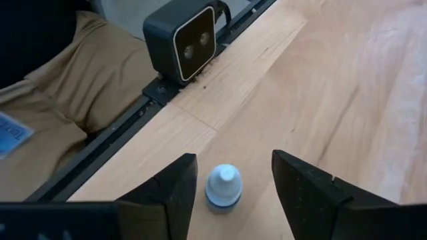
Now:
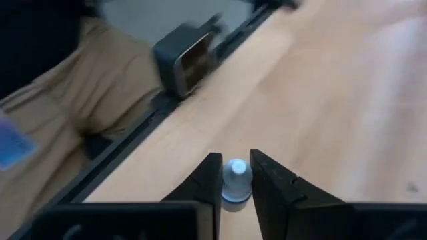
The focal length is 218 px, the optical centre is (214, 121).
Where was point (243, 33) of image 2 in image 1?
[250, 15]
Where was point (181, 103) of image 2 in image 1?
[179, 91]
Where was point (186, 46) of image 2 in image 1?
[184, 19]
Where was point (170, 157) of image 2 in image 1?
[166, 155]
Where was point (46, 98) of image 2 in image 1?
[39, 95]
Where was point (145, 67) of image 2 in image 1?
[144, 61]
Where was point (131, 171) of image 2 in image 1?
[118, 171]
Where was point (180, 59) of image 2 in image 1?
[177, 32]
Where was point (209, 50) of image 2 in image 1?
[212, 27]
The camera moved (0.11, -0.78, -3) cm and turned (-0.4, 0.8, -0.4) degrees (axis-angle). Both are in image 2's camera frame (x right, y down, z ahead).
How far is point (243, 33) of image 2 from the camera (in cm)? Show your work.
Match in image 1: (250, 15)
Lens distortion: small
Without the rotation = (250, 15) rotated by (0.4, -0.8, 0.4) degrees = (248, 14)
Shift in y = 14 - 33 = -19 px
Pixels from centre = 14 - 121 = -107 px
Depth = (focal length · move down - pixels from centre · move ahead) / shift = (218 · (-0.78) - (-107) · (-3)) / (-19) = (-170.04 - 321) / (-19) = -491.04 / (-19) = 25.8 cm
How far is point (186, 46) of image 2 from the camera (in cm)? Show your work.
Match in image 1: (184, 19)
Lens distortion: small
Without the rotation = (184, 19) rotated by (0.4, -0.8, 0.4) degrees = (182, 17)
Shift in y = 17 - 46 = -29 px
Pixels from centre = 17 - 121 = -104 px
Depth = (focal length · move down - pixels from centre · move ahead) / shift = (218 · (-0.78) - (-104) · (-3)) / (-29) = (-170.04 - 312) / (-29) = -482.04 / (-29) = 16.6 cm
